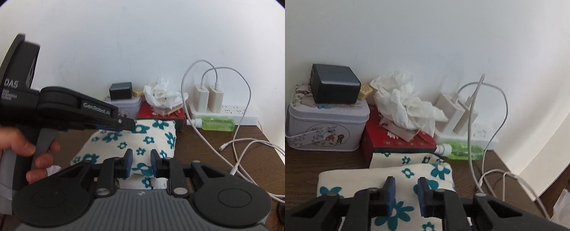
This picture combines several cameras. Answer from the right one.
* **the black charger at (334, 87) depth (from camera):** 19.7 cm
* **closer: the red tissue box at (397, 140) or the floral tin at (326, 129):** the floral tin
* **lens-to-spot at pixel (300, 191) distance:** 15.7 cm
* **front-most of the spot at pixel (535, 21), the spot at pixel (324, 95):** the spot at pixel (324, 95)
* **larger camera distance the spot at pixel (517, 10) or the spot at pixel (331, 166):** the spot at pixel (517, 10)
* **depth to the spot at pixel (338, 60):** 23.9 cm
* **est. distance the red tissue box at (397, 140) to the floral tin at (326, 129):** 10.0 cm
